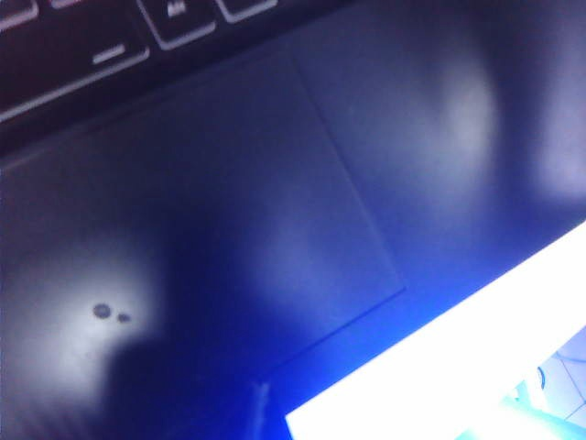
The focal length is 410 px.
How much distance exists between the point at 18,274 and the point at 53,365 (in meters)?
0.02

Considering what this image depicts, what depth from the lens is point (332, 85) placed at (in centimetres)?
10.4

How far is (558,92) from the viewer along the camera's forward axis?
0.391 feet

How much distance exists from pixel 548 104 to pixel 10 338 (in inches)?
5.77

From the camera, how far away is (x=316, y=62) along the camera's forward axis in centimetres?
10.3

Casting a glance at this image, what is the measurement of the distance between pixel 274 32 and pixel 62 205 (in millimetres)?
62

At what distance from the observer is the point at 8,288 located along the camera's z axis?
88mm

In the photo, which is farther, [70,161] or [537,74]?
[537,74]

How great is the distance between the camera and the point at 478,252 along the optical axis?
11.3 centimetres

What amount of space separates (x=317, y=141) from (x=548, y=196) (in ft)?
0.23

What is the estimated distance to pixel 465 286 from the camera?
0.11m

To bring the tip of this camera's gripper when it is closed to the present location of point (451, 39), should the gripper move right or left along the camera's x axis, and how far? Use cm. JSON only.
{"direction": "right", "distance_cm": 4.9}

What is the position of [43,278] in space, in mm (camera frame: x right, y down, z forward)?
(-55, 12, 89)

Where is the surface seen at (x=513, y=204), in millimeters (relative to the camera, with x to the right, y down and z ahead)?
(59, -5, 116)

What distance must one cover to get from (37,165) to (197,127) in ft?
0.11

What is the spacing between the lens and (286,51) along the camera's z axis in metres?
0.10

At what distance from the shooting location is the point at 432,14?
0.361ft

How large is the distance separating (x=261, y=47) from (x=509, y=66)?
6.9 centimetres

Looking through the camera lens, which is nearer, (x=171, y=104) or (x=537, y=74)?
(x=171, y=104)

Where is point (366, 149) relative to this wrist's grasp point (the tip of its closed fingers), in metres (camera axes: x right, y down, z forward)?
(0.026, -0.056, 0.011)

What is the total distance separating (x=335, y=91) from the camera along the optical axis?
0.10 m

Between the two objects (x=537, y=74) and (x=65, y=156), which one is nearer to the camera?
(x=65, y=156)

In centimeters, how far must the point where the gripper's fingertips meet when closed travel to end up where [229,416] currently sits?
1.1

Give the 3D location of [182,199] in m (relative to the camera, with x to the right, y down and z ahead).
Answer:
(-0.027, -0.005, 0.096)
